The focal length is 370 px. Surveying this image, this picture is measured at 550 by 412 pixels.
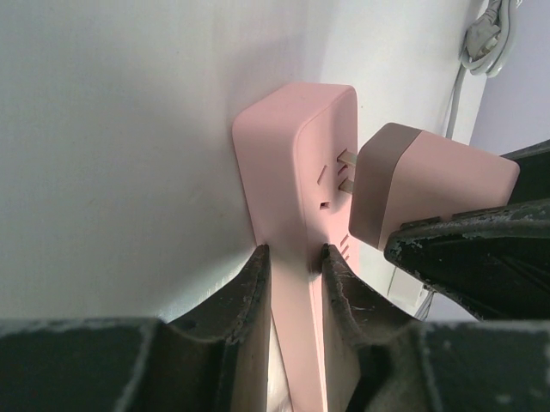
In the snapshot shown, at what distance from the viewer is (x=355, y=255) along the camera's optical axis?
18.3 centimetres

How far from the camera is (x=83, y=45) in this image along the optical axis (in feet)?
0.264

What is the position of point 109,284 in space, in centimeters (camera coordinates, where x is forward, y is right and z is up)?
(10.2, -4.4, -2.1)

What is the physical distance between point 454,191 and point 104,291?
10.3cm

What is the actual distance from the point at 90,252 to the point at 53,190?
0.019m

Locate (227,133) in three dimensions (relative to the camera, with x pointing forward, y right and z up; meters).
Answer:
(0.124, -0.016, 0.024)

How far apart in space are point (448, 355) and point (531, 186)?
0.350ft

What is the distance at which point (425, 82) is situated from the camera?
11.66 inches

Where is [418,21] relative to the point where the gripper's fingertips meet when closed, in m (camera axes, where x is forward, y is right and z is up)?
(0.095, 0.089, 0.144)

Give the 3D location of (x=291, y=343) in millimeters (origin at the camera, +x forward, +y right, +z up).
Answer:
(180, 8, -68)

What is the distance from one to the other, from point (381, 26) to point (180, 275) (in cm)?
16.7

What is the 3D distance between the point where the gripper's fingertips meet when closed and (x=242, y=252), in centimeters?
2.2

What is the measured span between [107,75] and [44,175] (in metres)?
0.026

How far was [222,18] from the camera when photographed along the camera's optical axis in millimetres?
108

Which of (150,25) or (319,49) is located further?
(319,49)

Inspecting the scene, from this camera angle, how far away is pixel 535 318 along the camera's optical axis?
0.099 metres

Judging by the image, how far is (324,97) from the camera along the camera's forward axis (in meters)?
0.125

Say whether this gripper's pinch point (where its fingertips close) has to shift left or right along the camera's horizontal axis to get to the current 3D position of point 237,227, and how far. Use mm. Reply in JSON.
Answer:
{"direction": "left", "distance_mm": 23}

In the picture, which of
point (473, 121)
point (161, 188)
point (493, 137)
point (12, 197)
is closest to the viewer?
point (12, 197)

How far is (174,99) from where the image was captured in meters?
0.103

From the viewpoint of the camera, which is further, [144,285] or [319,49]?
[319,49]

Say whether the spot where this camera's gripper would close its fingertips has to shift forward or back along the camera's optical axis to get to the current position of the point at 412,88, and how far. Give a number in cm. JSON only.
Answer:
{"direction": "forward", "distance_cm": 12.1}

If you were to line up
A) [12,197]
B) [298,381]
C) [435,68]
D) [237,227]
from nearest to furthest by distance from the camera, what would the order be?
1. [12,197]
2. [237,227]
3. [298,381]
4. [435,68]

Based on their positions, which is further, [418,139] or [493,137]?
[493,137]

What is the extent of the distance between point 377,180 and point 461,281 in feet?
0.135

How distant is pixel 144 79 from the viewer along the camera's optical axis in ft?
0.308

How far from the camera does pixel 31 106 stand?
7.6cm
